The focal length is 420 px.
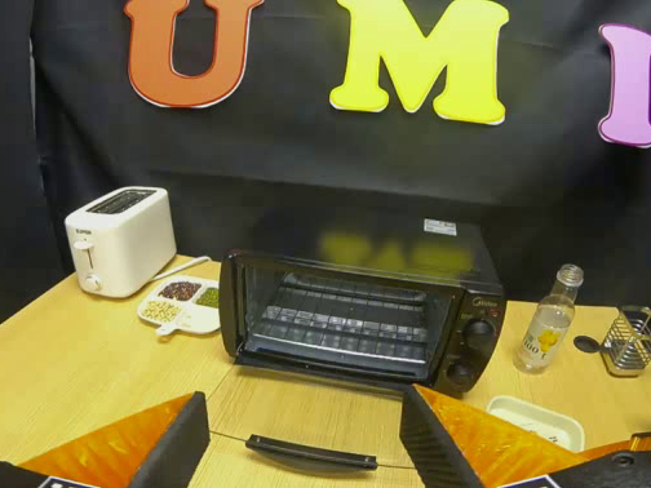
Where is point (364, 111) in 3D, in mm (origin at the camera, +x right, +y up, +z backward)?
(77, 285, -745)

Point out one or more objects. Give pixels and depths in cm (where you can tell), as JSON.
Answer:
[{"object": "small divided dish", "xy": [180, 305], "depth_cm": 61.7}, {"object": "white toaster", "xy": [120, 239], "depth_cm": 59.5}, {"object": "pale wooden table", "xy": [57, 385], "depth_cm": 43.0}, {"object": "electric oven", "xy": [361, 318], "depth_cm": 58.1}, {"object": "wire holder", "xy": [627, 340]}, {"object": "clear bottle", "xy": [547, 337]}]

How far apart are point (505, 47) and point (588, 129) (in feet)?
0.81

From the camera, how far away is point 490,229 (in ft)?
2.57

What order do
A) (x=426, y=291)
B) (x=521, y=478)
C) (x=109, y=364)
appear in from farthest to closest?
(x=109, y=364), (x=426, y=291), (x=521, y=478)

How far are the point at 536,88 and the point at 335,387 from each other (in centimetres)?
69.7

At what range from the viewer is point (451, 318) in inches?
17.04

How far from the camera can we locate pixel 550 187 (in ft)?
2.40

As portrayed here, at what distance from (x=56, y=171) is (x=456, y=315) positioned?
35.46 inches

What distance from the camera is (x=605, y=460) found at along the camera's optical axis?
0.242ft

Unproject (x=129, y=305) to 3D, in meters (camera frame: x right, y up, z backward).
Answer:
(-0.323, -0.119, -0.624)

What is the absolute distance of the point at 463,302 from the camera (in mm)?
415

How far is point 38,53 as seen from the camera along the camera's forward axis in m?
0.67

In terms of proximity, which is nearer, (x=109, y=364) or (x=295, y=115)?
(x=109, y=364)

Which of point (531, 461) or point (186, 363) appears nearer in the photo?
point (531, 461)

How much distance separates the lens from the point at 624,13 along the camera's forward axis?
547mm

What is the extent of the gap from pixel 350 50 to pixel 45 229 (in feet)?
2.66

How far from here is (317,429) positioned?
433 millimetres
